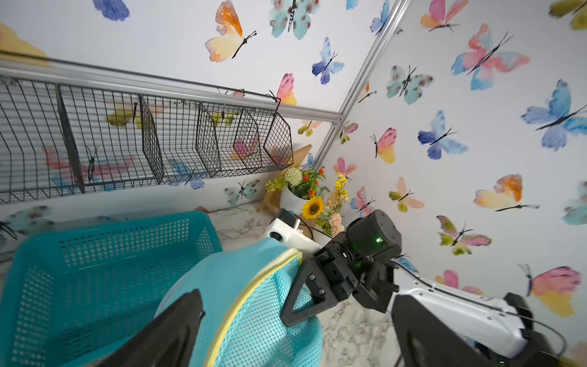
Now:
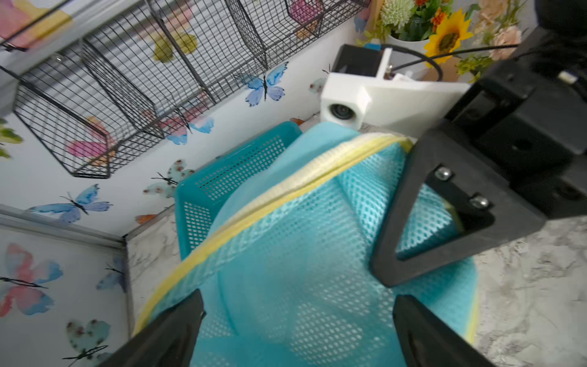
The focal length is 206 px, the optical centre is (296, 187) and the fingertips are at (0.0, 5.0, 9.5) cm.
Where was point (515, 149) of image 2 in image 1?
[332, 273]
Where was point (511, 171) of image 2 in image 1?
[330, 281]
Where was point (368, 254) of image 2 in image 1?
[280, 309]
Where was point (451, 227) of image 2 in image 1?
[310, 302]
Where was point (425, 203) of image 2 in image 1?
[303, 290]
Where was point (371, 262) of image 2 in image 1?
[281, 314]
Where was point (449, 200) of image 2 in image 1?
[311, 290]
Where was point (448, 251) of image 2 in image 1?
[310, 311]
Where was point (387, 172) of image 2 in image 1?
[291, 272]
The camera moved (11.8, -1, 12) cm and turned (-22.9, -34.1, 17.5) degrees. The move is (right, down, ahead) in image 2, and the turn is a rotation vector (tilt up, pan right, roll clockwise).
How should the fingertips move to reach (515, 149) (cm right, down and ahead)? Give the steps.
Match in image 1: (332, 273)
Lens distortion: small, but non-square pixels can throw off triangulation
Estimated depth ≈ 9.0 cm
Right of the camera = (x − centre x) × depth / focal length = (515 − 296) × 9.0 / 206 = 9.6 cm
Down from the camera = (y − centre y) × depth / focal length = (149 − 187) × 9.0 / 206 = -1.7 cm
Offset = (right, down, depth) − fingertips = (9.6, -1.7, 9.0) − (0.0, 5.0, 9.5) = (9.6, -6.7, -0.5) cm
Is that point where the fingertips would close? no
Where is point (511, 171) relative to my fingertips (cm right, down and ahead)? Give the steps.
Match in image 1: (330, 281)
Lens distortion: small
With the camera's turn undone = (330, 281) rotated by (22.9, 34.1, -17.5) degrees = (503, 168)
Disparity in x = 503 − 511 = -8 px, too small to triangulate
Estimated depth ≈ 9.6 cm
Right of the camera = (x − centre x) × depth / focal length = (511 − 296) × 9.6 / 206 = 10.0 cm
Down from the camera = (y − centre y) × depth / focal length = (171 − 187) × 9.6 / 206 = -0.7 cm
Offset = (right, down, depth) − fingertips = (10.0, -0.7, 9.6) − (0.0, 5.0, 9.5) = (10.0, -5.7, 0.1) cm
Is that point where the fingertips would close? no
